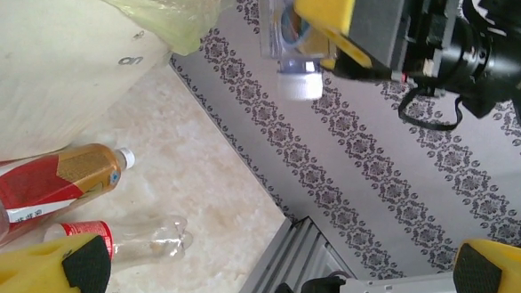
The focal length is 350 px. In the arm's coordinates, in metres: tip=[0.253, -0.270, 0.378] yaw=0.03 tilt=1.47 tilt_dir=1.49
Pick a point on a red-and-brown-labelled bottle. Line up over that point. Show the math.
Red-and-brown-labelled bottle: at (62, 177)
Going straight down, the gripper lands: below the picture
Error right in the picture ~ -0.036 m
Error up in the picture ~ 0.214 m
Picture right, in the arm's axes = (cos(yaw), sin(yaw)) = (cos(0.03), sin(0.03)) = (1.000, 0.030)
Picture up, in the arm's axes = (-sin(yaw), cos(yaw)) = (-0.030, 1.000)
Move = error right * picture right + error up * picture up = -0.036 * (1.000, 0.030) + 0.214 * (-0.030, 1.000) = (-0.042, 0.213) m
Goal = tip + move = (0.253, -0.270) + (-0.042, 0.213) = (0.211, -0.057) m
Distance to move = sqrt((-0.042)**2 + 0.213**2) = 0.217 m
Lined up already (within 0.02 m)? 0.217 >= 0.02, so no
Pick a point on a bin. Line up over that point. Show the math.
Bin: at (72, 61)
Going straight down, the gripper lands: below the picture
Error right in the picture ~ -0.090 m
Error up in the picture ~ 0.189 m
Picture right, in the arm's axes = (cos(yaw), sin(yaw)) = (cos(0.03), sin(0.03)) = (1.000, 0.030)
Picture up, in the arm's axes = (-sin(yaw), cos(yaw)) = (-0.030, 1.000)
Move = error right * picture right + error up * picture up = -0.090 * (1.000, 0.030) + 0.189 * (-0.030, 1.000) = (-0.096, 0.186) m
Goal = tip + move = (0.253, -0.270) + (-0.096, 0.186) = (0.157, -0.084) m
Distance to move = sqrt((-0.096)**2 + 0.186**2) = 0.209 m
Lined up already (within 0.02 m)? 0.209 >= 0.02, so no
